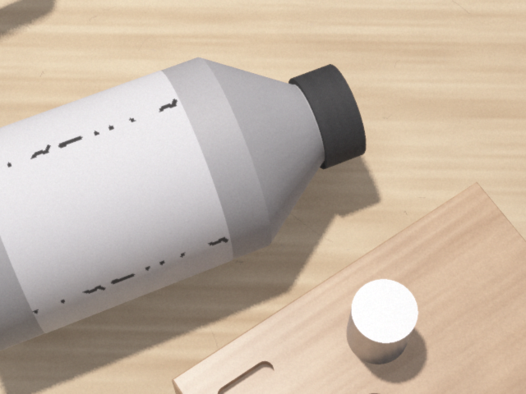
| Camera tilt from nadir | 24 deg |
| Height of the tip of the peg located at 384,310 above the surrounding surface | 1 inch |
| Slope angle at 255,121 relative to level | 38 deg |
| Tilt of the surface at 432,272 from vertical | 90 deg |
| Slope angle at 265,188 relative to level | 60 deg |
